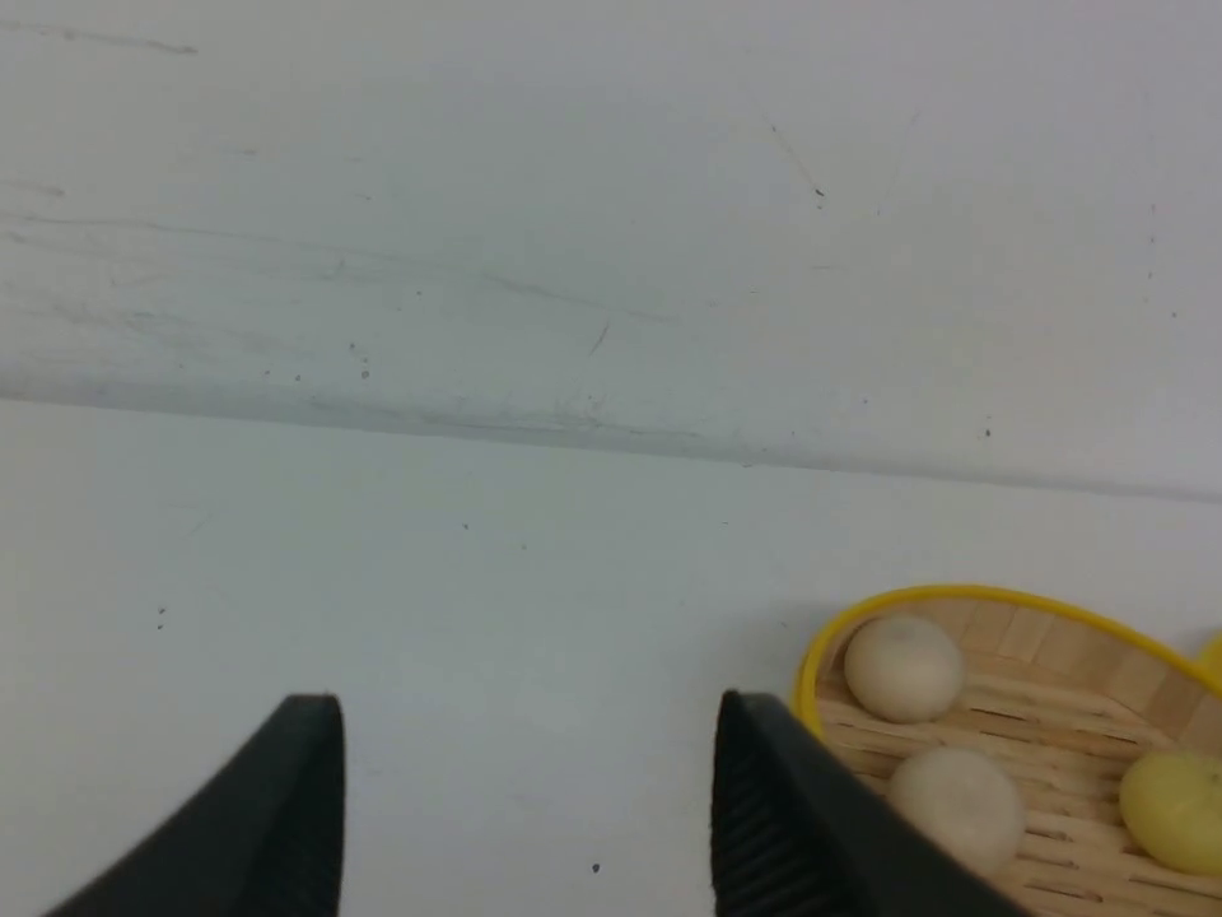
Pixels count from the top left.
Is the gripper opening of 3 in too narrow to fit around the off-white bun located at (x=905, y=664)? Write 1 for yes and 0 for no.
0
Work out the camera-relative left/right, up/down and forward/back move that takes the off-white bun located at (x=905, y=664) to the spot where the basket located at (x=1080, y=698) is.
Right: 4.1 in, down: 1.0 in, forward: 1.8 in.
